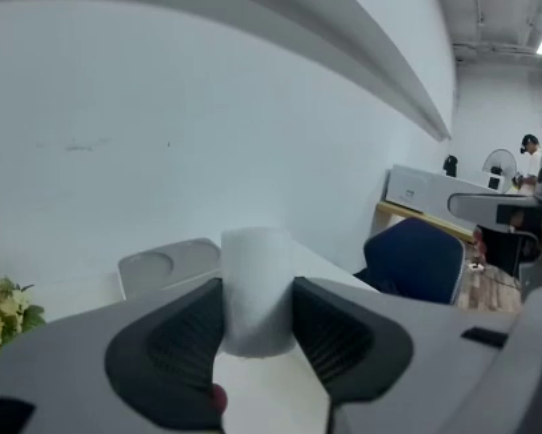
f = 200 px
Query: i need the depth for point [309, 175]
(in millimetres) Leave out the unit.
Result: 687
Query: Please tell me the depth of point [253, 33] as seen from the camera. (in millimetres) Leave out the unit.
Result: 367
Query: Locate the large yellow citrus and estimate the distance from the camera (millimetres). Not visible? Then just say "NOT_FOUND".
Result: NOT_FOUND
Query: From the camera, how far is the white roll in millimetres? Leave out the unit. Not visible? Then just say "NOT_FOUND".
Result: 89
